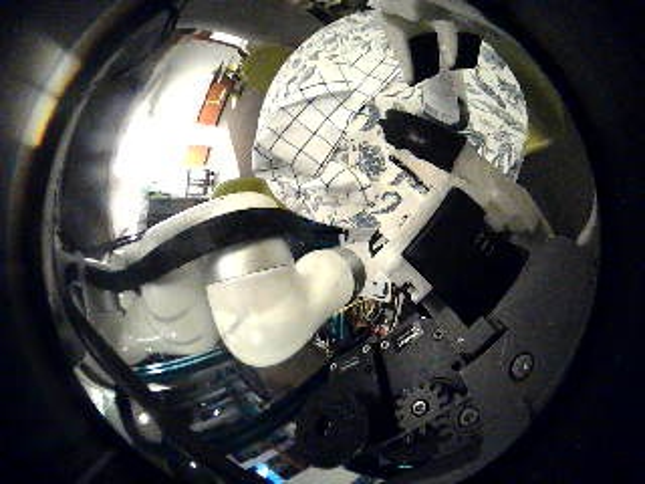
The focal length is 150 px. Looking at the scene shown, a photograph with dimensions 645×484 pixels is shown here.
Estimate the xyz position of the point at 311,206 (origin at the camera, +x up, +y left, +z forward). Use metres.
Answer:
(0.084, 0.026, 0.395)

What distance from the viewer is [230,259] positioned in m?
0.123

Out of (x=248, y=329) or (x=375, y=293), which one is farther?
(x=375, y=293)

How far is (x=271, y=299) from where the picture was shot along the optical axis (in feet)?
0.415

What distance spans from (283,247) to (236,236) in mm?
56

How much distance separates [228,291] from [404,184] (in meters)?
0.309

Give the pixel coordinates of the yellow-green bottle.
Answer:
[242, 186]

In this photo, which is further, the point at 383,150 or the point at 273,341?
the point at 383,150

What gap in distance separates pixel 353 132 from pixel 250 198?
29.5 centimetres

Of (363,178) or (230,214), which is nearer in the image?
(230,214)

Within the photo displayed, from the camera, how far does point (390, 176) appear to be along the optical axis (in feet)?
0.890

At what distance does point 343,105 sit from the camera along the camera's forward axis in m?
0.301

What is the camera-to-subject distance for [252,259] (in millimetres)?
133

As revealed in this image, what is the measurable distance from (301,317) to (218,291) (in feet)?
0.260

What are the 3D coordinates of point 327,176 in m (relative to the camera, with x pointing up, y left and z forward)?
(0.133, -0.013, 0.312)

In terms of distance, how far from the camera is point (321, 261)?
0.192 metres

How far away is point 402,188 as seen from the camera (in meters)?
0.260

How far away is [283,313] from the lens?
127mm
